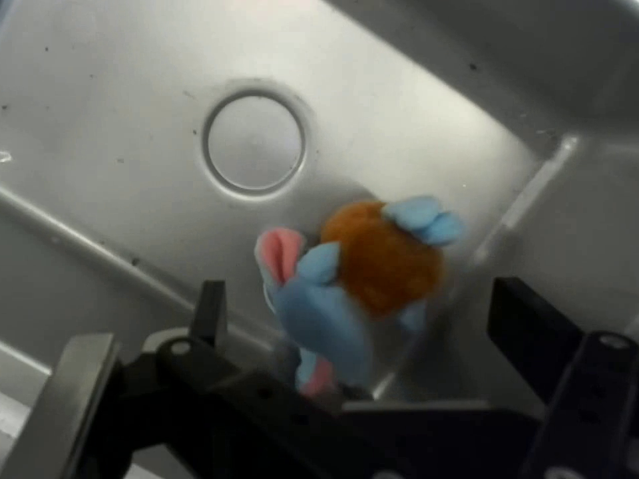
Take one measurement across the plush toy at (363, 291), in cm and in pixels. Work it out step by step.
Real span ≈ 6.4 cm
Edges: (279, 319), (442, 266)
Span in the image = sqrt((442 - 279)^2 + (319 - 266)^2) = 171 px
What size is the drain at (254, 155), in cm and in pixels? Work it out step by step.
Real span ≈ 3.8 cm
Edges: (254, 94), (254, 191)
Span in the image = 191 - 94 = 97 px
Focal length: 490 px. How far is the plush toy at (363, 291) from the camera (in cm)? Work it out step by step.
Depth = focal length * real span / span in the image = 490 * 6.4 / 171 = 18.3 cm
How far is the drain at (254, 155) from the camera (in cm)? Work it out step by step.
Depth = focal length * real span / span in the image = 490 * 3.8 / 97 = 19.2 cm
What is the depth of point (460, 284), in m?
0.202
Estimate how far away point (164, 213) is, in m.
0.203
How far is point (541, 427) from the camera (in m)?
0.079
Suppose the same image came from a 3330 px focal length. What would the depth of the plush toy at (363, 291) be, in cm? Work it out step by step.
Depth = focal length * real span / span in the image = 3330 * 6.4 / 171 = 124.6 cm
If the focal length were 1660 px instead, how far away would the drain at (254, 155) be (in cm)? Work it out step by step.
Depth = focal length * real span / span in the image = 1660 * 3.8 / 97 = 65.0 cm
